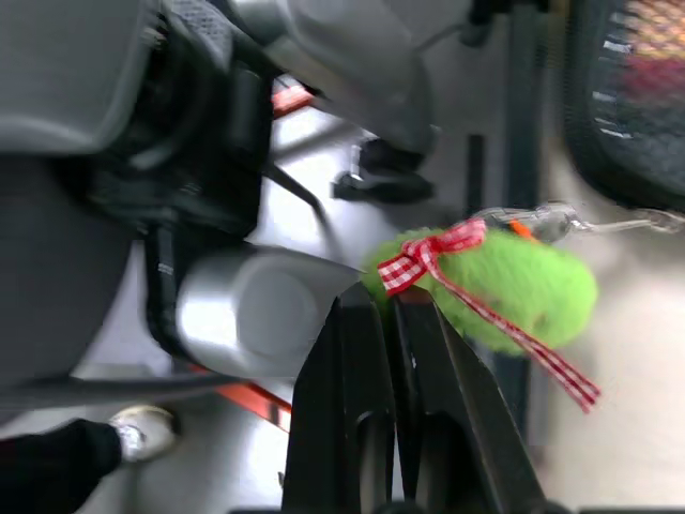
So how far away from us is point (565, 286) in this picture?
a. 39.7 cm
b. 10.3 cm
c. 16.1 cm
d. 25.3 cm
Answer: b
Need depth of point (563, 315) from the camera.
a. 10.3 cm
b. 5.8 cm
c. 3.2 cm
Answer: a
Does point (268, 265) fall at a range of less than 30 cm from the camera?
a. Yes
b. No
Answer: a
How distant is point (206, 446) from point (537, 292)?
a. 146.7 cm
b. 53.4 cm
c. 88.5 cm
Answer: c
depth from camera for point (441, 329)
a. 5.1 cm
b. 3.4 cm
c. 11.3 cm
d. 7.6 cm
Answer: d
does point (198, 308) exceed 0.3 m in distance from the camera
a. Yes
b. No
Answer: b
